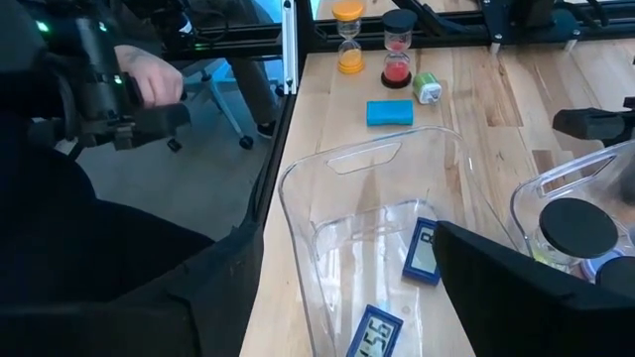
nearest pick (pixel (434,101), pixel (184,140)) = Pixel (434,101)
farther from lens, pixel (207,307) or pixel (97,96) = Pixel (97,96)
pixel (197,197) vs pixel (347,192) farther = Pixel (197,197)
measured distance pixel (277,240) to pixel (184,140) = 154.8 centimeters
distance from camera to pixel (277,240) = 36.9 centimeters
